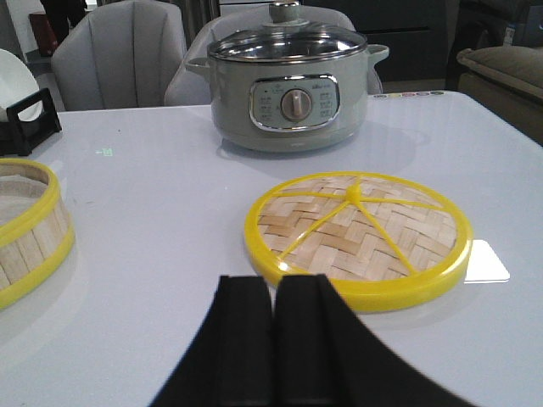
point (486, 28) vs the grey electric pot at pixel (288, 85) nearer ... grey electric pot at pixel (288, 85)
